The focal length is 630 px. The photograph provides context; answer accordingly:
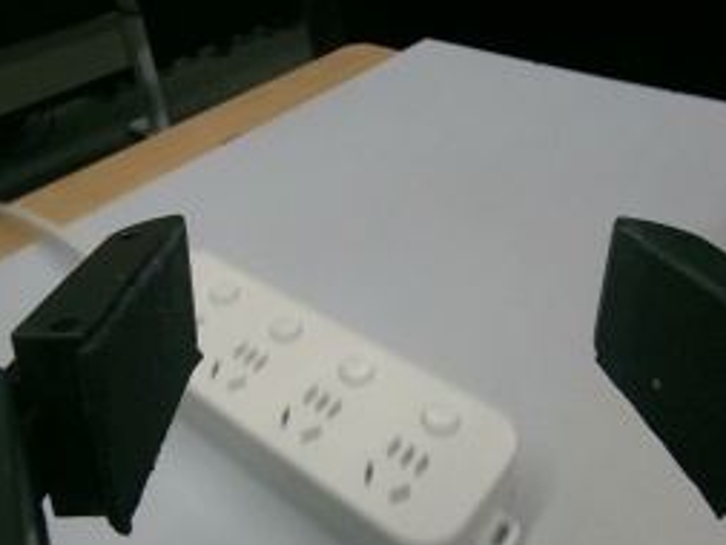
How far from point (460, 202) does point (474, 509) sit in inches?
9.44

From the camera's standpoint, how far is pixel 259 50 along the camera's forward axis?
2.518 m

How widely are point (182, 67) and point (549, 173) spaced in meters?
2.197

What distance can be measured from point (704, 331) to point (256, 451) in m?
0.195

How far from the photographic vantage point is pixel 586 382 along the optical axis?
0.292 m

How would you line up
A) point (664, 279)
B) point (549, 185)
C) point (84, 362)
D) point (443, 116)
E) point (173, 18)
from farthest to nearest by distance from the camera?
point (173, 18), point (443, 116), point (549, 185), point (664, 279), point (84, 362)

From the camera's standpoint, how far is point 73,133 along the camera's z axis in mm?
1955

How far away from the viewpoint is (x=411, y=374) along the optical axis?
0.261 meters

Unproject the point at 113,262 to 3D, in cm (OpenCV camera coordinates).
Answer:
(-3.7, -0.1, 9.1)

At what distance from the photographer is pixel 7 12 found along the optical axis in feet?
5.575

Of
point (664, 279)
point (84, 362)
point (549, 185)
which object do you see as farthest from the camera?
point (549, 185)

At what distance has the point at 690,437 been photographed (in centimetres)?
8.6

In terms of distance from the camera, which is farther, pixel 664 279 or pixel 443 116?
pixel 443 116

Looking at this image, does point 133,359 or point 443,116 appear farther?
point 443,116

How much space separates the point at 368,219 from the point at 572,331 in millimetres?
149

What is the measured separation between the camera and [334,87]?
60.2 cm

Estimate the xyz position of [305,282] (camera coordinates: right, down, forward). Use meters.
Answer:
(-0.033, 0.006, 0.357)

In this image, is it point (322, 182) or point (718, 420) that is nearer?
point (718, 420)

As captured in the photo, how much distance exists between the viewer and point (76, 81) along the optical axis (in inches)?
64.29

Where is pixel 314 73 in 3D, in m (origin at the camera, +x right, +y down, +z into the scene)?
(-0.050, -0.202, 0.634)

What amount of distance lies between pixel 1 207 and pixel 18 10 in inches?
63.55

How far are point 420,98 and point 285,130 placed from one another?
12.5 cm

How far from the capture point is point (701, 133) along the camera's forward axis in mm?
478
